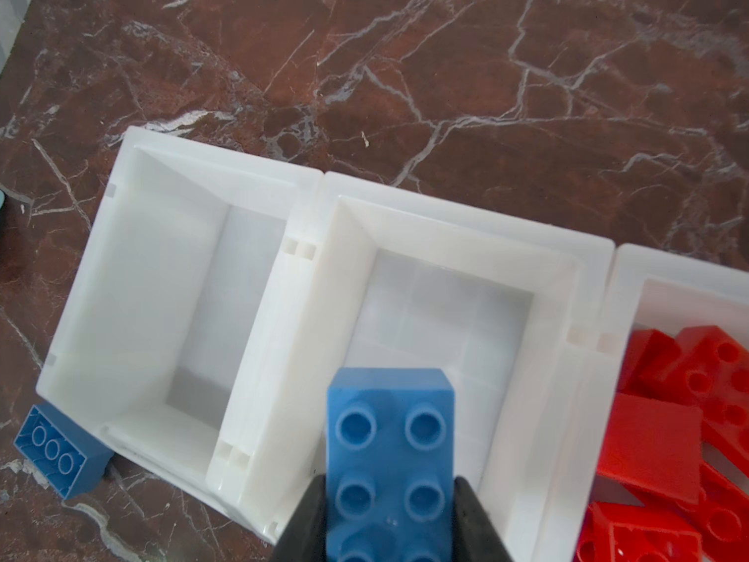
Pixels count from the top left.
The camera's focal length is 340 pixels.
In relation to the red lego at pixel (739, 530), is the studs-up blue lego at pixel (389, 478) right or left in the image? Left
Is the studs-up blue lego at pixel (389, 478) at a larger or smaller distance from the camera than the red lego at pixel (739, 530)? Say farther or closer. Closer
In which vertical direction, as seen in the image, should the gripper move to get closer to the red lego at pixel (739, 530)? Down
